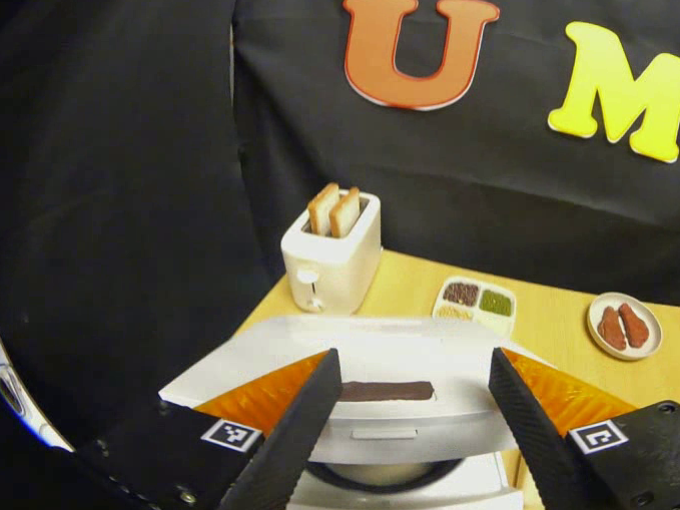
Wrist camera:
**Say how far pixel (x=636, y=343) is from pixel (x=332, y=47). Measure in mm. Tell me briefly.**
Somewhere around 901 mm.

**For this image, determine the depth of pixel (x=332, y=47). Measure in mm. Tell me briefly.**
530 mm from the camera.

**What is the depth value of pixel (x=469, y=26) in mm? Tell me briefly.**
Maybe 418 mm.

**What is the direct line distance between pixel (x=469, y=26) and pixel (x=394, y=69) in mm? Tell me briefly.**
I get 182 mm.

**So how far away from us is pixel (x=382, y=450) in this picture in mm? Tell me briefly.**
Its depth is about 131 mm.

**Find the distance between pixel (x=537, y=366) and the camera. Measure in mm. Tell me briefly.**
Around 114 mm.

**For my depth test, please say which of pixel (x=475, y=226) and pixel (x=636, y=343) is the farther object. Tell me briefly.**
I think pixel (x=475, y=226).

